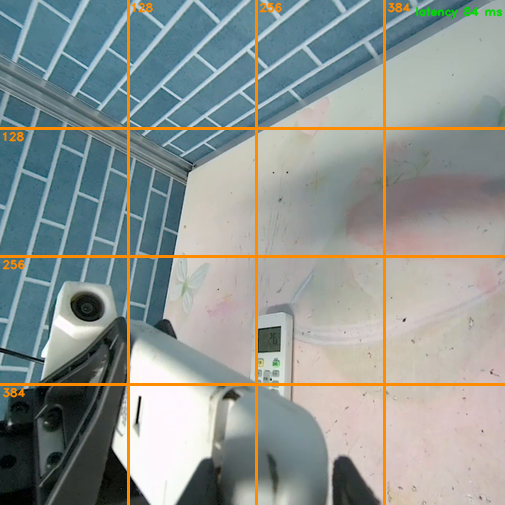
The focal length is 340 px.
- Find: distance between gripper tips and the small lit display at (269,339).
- Roughly 30.4cm
